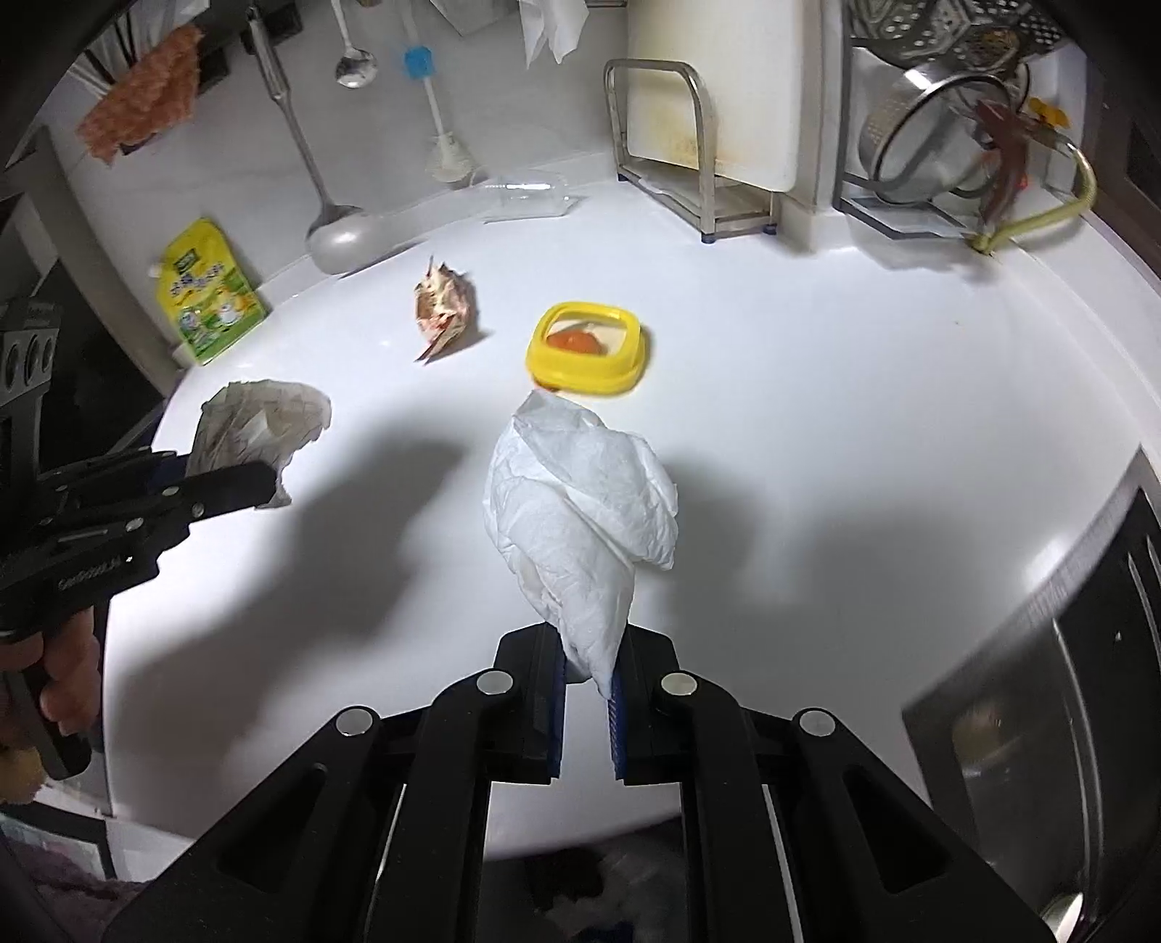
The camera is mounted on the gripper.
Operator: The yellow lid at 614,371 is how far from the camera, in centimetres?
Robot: In this image, the depth of the yellow lid at 614,371 is roughly 24.6 centimetres.
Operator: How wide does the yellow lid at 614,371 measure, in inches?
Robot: The estimated width of the yellow lid at 614,371 is 2.7 inches.
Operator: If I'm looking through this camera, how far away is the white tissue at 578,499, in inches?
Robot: Measured from the camera, the white tissue at 578,499 is 4.1 inches away.
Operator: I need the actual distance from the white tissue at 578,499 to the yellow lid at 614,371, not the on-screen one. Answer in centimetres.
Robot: The distance of the white tissue at 578,499 from the yellow lid at 614,371 is about 16.0 centimetres.
